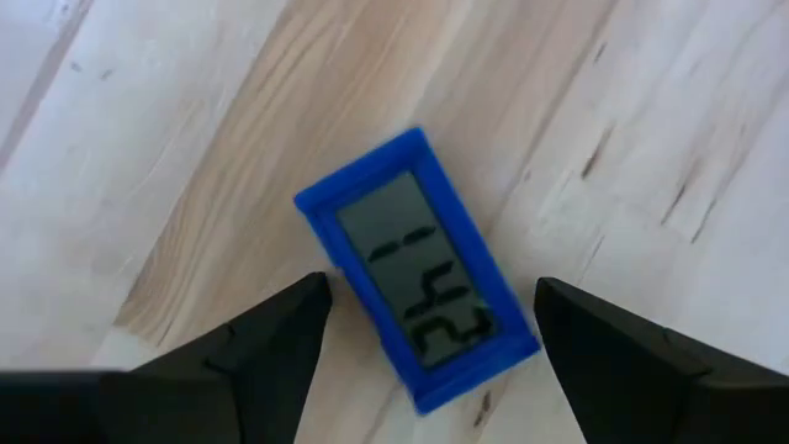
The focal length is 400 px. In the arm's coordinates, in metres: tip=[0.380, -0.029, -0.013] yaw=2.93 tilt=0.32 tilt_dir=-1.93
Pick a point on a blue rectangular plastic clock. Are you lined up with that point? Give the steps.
Blue rectangular plastic clock: pixel (417, 265)
Spot straight below the gripper: (432, 292)
Error right in the image ≈ -0.006 m
Error up in the image ≈ 0.009 m
Image right, in the arm's axes = (cos(yaw), sin(yaw)) = (cos(2.93), sin(2.93)) = (-0.978, 0.210)
Image up, in the arm's axes = (-sin(yaw), cos(yaw)) = (-0.210, -0.978)
Move = error right · image right + error up · image up = -0.006 · (-0.978, 0.210) + 0.009 · (-0.210, -0.978) = (0.004, -0.010) m
Target = tip + move = (0.380, -0.029) + (0.004, -0.010) = (0.384, -0.039) m
Distance to move = √(0.004² + (-0.010)²) = 0.011 m
Lined up (within 0.02 m)? 0.011 < 0.02, so yes
